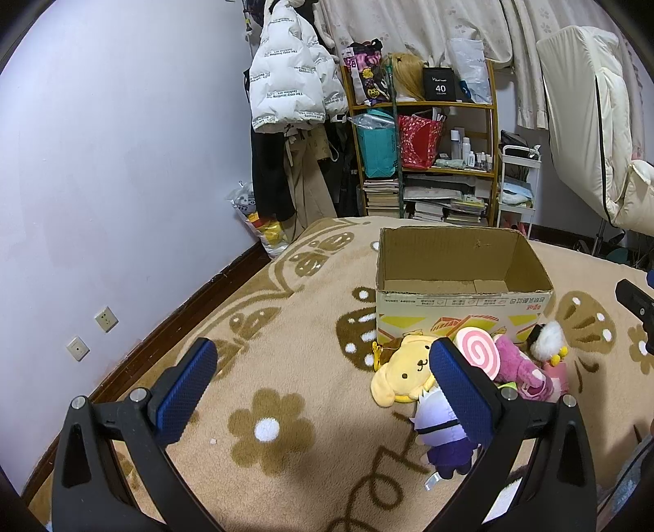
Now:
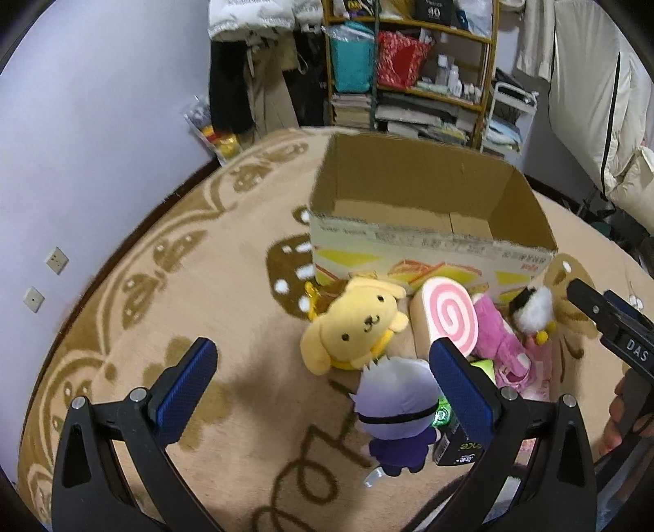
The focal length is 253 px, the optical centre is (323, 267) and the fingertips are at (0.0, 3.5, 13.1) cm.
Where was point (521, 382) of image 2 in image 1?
[540, 393]
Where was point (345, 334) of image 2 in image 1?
[404, 373]
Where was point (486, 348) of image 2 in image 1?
[508, 373]
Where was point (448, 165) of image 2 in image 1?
[467, 243]
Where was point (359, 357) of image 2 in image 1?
[415, 389]
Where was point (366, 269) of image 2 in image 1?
[415, 328]
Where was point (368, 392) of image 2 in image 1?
[423, 411]
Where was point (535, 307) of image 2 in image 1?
[546, 337]
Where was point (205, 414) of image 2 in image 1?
[292, 445]
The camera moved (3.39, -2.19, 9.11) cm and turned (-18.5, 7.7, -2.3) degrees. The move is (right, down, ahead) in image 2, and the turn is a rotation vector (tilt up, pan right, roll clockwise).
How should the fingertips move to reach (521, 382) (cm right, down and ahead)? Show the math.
Match in image 1: (540, 393)
Lens distortion: too large to triangulate
Estimated depth ≈ 16.6 cm
Right of the camera ≈ 19.0 cm
Down from the camera ≈ 11.0 cm
Offset = (right, down, depth) − fingertips = (19.0, 11.0, 16.6) − (0.0, 3.5, 13.1) = (19.0, 7.5, 3.5) cm
If I closed now, would that point be between the fingertips? no
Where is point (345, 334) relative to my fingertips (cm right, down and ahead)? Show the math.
Match in image 1: (404, 373)
Lens distortion: too large to triangulate
Estimated depth ≈ 21.1 cm
Right of the camera = (x − centre x) × depth ÷ focal length = (345 − 323) × 21.1 ÷ 253 = 1.8 cm
Down from the camera = (y − centre y) × depth ÷ focal length = (334 − 267) × 21.1 ÷ 253 = 5.6 cm
Offset = (right, down, depth) − fingertips = (1.8, 5.6, 21.1) − (0.0, 3.5, 13.1) = (1.8, 2.1, 8.0) cm
If I closed now, would that point be between the fingertips? no
